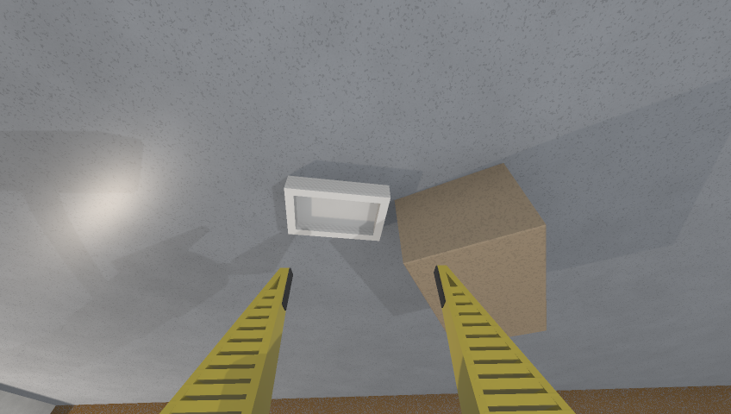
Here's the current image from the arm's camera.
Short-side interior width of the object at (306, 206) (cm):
3.8
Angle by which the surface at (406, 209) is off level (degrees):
90
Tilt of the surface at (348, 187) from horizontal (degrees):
90
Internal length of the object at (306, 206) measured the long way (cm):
6.6
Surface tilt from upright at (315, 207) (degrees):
90
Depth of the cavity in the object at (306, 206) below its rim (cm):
0.9
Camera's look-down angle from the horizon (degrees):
47
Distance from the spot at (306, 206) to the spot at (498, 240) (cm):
14.3
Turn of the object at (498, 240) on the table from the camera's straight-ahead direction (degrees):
24
